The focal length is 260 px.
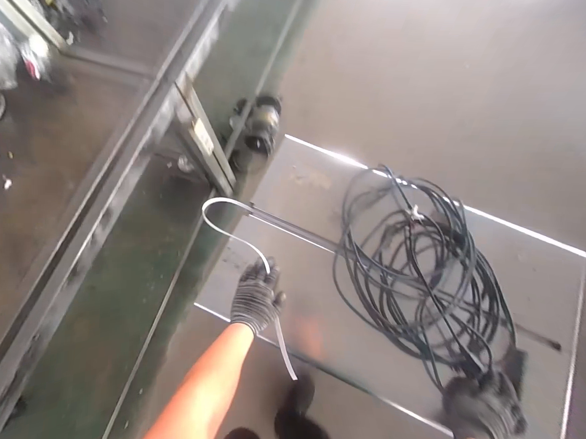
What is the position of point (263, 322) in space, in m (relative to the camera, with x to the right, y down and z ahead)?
(-0.070, 0.244, 0.622)

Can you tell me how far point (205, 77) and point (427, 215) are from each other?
167.9 centimetres

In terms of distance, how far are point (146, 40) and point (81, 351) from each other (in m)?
1.455

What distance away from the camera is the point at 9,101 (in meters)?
0.785

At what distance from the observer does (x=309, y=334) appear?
3.895 ft

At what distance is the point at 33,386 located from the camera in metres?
1.221

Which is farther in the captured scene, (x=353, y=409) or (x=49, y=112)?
(x=353, y=409)

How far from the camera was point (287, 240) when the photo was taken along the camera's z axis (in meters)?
1.237

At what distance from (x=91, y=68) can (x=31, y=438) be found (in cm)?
158.0

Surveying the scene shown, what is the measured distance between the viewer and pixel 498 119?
3.582 ft

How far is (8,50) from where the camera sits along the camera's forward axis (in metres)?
0.750

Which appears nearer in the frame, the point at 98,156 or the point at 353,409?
the point at 98,156

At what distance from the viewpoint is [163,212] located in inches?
59.32

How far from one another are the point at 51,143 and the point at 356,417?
138.8 centimetres

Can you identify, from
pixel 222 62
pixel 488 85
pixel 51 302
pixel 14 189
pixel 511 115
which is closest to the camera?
pixel 51 302

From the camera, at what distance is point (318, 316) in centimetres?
115.5

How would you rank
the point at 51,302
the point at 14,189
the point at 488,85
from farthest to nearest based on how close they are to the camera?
1. the point at 488,85
2. the point at 14,189
3. the point at 51,302

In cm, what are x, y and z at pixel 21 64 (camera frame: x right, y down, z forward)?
(-78.5, -44.8, 76.1)

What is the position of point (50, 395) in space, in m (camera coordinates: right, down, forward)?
(-1.138, 0.825, 1.237)

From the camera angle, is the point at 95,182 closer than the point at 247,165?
Yes

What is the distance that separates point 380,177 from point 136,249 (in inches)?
52.12

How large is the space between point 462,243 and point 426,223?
101 mm

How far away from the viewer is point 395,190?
0.764 meters
